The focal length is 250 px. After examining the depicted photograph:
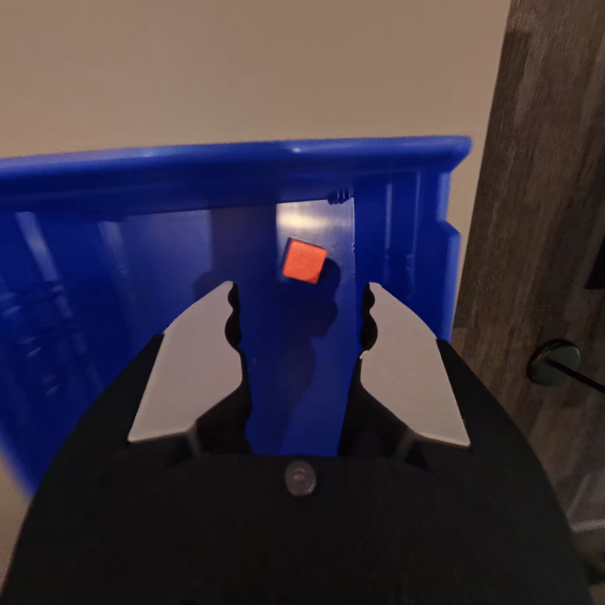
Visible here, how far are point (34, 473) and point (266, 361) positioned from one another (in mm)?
147

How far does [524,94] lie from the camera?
2.778 feet

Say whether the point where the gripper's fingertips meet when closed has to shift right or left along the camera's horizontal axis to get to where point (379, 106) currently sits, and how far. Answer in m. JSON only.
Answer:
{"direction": "right", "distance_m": 0.053}

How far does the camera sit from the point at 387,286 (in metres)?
0.164

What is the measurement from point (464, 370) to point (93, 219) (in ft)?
0.737

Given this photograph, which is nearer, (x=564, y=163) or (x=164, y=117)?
(x=164, y=117)

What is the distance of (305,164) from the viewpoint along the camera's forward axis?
0.101 m

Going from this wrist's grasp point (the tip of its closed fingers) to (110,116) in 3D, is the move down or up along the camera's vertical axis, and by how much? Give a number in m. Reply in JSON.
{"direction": "up", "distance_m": 0.109}

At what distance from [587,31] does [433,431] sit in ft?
4.775

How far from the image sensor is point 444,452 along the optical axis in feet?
0.189

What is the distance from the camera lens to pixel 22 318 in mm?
125

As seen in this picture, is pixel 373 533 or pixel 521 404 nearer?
pixel 373 533

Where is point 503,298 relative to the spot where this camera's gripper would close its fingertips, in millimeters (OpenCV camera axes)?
(862, -6, 944)

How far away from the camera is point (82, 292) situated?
6.24 inches

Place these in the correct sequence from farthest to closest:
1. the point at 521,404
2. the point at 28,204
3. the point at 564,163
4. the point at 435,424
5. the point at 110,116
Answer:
1. the point at 521,404
2. the point at 564,163
3. the point at 110,116
4. the point at 28,204
5. the point at 435,424

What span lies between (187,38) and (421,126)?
161mm

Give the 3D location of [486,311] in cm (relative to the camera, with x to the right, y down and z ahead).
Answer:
(79.5, 3.9, 109.9)

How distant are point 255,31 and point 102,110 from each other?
108 millimetres

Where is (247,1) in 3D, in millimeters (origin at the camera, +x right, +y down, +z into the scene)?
(-33, -179, 151)

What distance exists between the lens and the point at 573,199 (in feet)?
3.208

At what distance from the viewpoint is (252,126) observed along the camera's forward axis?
0.172m

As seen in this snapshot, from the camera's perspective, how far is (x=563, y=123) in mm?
888

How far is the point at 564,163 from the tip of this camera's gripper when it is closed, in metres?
1.340

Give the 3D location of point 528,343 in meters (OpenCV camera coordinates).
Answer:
(1.045, 0.192, 1.174)

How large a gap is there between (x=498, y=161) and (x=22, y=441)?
4.203 feet

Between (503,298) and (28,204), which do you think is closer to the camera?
(28,204)

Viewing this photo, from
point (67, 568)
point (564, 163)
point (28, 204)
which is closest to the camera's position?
point (67, 568)
